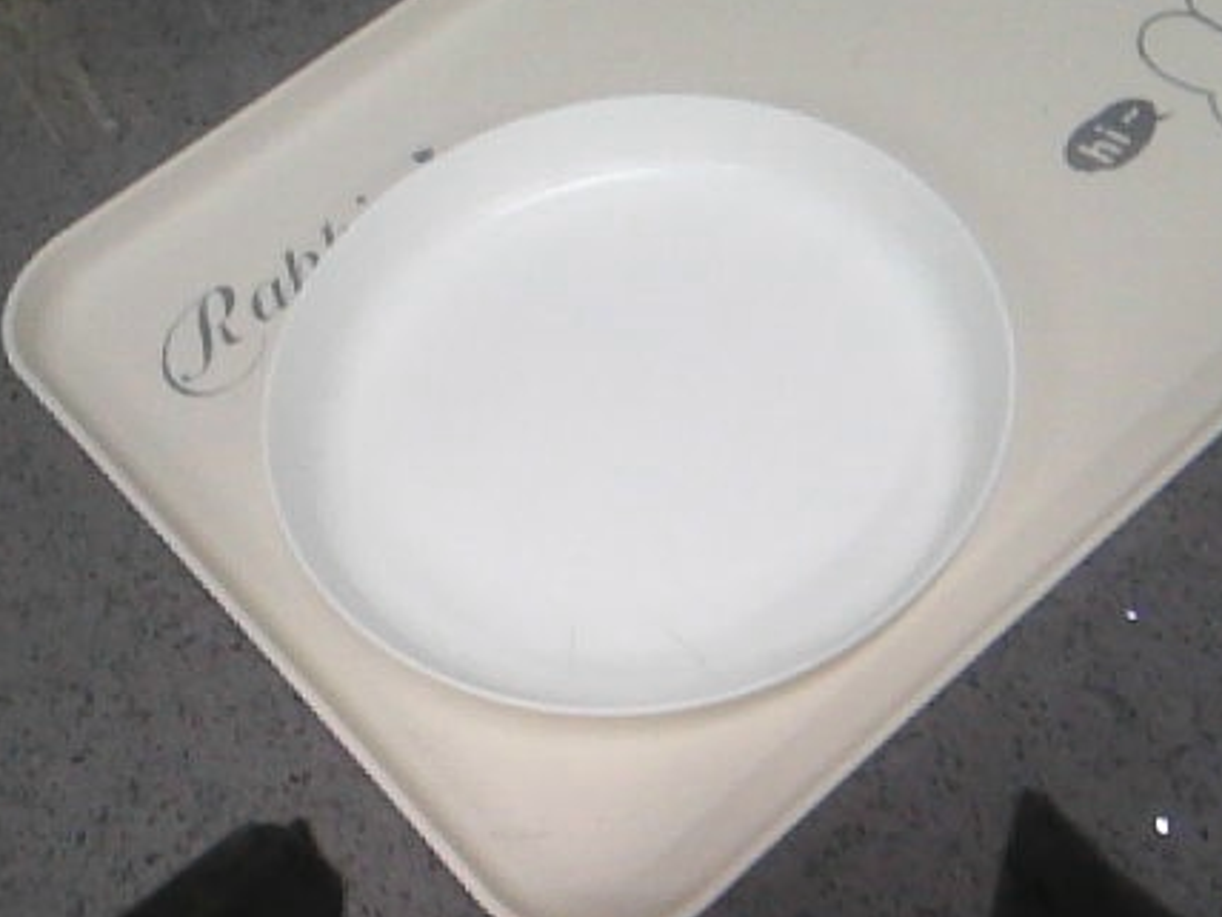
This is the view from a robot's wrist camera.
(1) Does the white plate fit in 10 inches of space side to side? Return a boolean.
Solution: true
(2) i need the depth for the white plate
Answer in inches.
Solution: 14.2
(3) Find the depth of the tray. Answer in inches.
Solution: 14.8
